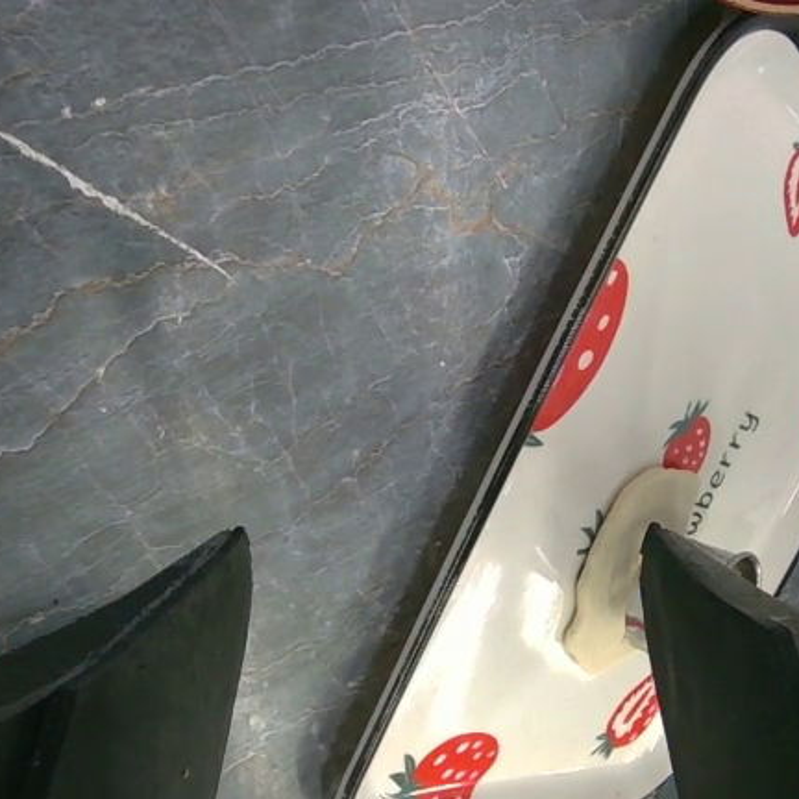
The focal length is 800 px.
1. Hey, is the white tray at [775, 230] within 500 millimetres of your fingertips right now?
yes
